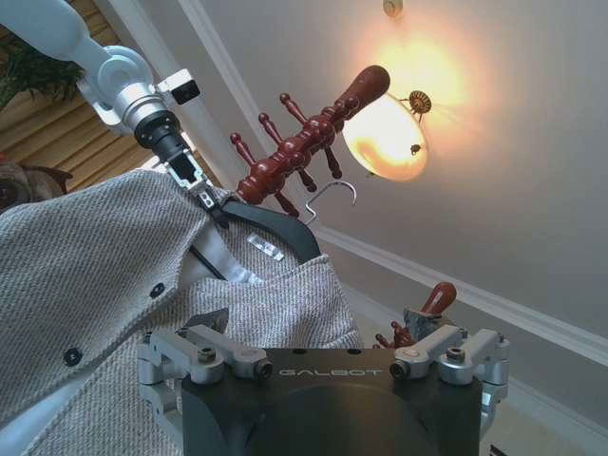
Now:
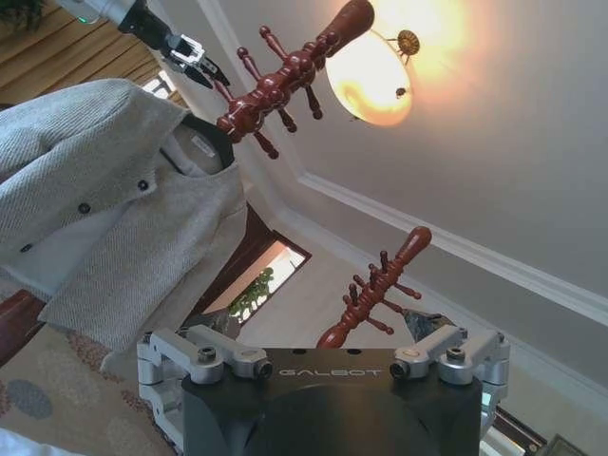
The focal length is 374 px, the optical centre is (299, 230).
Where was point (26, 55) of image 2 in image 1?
[60, 122]
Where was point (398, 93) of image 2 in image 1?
[413, 149]
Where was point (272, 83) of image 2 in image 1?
[292, 146]
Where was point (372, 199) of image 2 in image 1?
[390, 252]
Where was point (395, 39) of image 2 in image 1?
[407, 99]
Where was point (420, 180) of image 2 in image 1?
[438, 233]
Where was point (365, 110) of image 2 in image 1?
[381, 166]
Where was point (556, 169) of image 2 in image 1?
[580, 220]
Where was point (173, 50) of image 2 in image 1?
moved
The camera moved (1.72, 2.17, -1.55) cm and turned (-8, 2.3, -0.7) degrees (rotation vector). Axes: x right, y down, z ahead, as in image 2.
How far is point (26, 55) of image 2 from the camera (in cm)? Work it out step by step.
In image 1: (60, 122)
Lens distortion: small
Without the rotation = (60, 122) rotated by (8, -2.3, 0.7) degrees = (26, 55)
Disparity in x = 26 - 26 = 0 px, too small to triangulate
Depth ≈ 384.2 cm
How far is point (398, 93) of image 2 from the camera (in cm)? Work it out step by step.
In image 1: (413, 149)
Lens distortion: small
Without the rotation = (413, 149) rotated by (8, -2.3, 0.7) degrees = (402, 95)
Disparity in x = 402 - 398 = 4 px, too small to triangulate
Depth ≈ 180.0 cm
